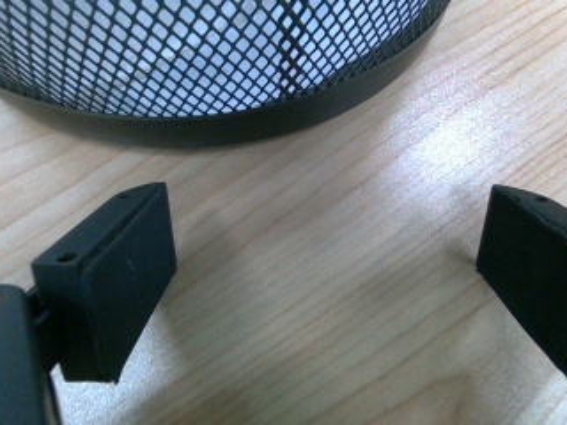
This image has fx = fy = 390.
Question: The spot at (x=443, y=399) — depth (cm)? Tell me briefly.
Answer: Seen from the camera, the spot at (x=443, y=399) lies at a depth of 9.3 cm.

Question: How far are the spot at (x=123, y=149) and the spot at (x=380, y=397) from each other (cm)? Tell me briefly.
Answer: The distance of the spot at (x=123, y=149) from the spot at (x=380, y=397) is about 10.4 cm.

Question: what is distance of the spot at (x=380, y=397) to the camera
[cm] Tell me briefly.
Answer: The spot at (x=380, y=397) has a depth from the camera of 9.4 cm.

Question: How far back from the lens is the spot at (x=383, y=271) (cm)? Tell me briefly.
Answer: The spot at (x=383, y=271) is at a depth of 10.6 cm.

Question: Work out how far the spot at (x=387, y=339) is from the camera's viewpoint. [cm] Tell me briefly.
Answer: The spot at (x=387, y=339) appears at a camera distance of 9.9 cm.

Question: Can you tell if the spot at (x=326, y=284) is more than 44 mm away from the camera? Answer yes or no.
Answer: Yes.

